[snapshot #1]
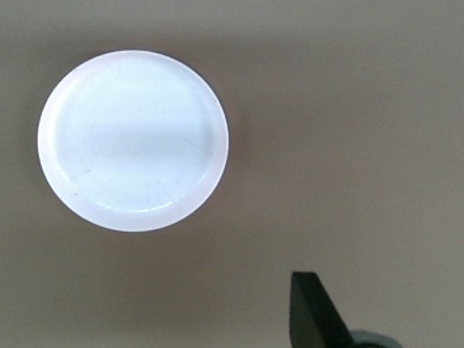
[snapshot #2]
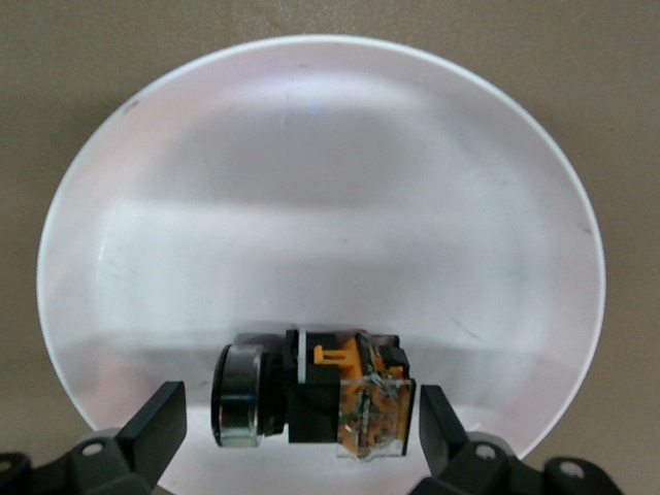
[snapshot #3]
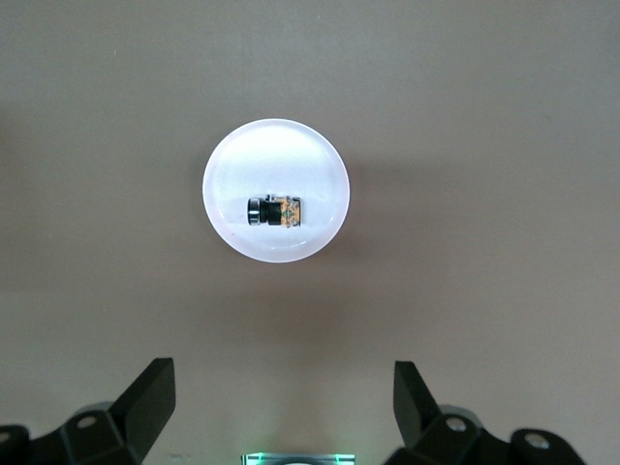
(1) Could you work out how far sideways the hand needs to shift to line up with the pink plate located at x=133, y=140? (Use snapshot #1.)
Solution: Left by 3.3 centimeters
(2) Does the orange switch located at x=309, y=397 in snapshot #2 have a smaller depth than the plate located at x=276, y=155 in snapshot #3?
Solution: Yep
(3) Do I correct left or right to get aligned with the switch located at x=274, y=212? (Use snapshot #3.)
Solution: Left
